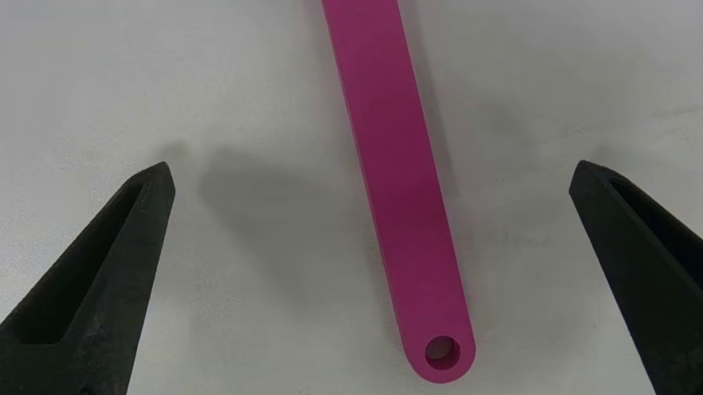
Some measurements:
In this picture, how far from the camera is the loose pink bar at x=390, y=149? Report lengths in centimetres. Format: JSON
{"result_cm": 12.9}
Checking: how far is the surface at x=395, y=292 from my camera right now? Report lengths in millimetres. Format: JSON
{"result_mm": 132}
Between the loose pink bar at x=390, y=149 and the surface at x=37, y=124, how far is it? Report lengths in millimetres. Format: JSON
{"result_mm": 94}
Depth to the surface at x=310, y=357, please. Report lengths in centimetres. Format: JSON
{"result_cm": 13.9}
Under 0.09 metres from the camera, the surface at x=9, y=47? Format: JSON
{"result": false}
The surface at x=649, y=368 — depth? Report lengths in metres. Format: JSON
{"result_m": 0.093}
